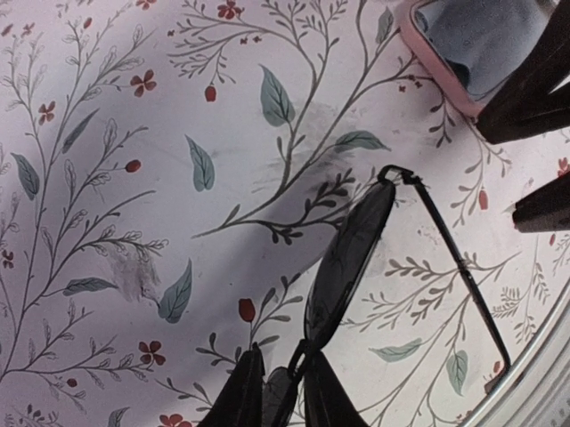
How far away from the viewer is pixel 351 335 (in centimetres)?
13.3

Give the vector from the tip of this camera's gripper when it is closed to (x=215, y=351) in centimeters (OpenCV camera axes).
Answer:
(-3.2, 1.5, 3.6)

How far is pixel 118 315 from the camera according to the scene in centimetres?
12.8

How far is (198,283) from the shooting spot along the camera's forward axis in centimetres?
13.0

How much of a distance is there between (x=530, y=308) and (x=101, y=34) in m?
0.30

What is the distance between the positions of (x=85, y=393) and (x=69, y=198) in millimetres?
110

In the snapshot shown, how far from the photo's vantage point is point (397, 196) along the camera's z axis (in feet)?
0.44

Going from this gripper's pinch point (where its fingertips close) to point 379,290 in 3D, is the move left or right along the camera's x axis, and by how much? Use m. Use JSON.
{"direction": "right", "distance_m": 0.045}

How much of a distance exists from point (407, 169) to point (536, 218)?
0.07 meters

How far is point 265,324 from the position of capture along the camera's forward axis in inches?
5.17

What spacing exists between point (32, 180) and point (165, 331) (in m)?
0.11

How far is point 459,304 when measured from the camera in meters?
0.14

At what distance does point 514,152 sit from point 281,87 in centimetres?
13.8

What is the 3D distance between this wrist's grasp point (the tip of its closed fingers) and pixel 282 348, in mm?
40

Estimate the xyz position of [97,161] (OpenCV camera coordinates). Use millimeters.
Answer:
(-90, -23, 129)

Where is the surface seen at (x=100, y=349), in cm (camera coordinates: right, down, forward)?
(-9.4, 7.3, 12.7)

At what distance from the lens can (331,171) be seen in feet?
0.44

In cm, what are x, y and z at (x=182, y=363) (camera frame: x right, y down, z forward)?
(-4.8, 7.5, 12.9)

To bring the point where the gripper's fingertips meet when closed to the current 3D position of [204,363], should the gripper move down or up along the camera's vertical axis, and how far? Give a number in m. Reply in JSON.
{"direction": "down", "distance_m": 0.022}

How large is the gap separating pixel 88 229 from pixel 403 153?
157 mm

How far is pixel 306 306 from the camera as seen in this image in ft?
0.43

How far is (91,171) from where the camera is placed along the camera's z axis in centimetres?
12.9
